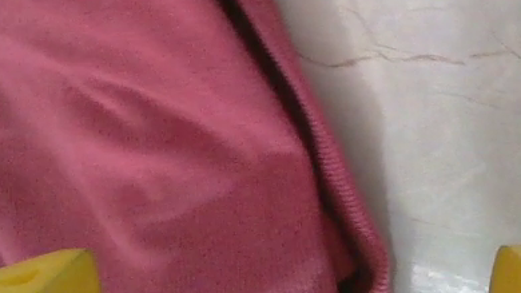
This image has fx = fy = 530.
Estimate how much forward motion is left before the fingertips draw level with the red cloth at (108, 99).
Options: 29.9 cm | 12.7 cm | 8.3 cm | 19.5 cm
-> 8.3 cm
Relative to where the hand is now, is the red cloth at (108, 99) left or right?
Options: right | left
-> left
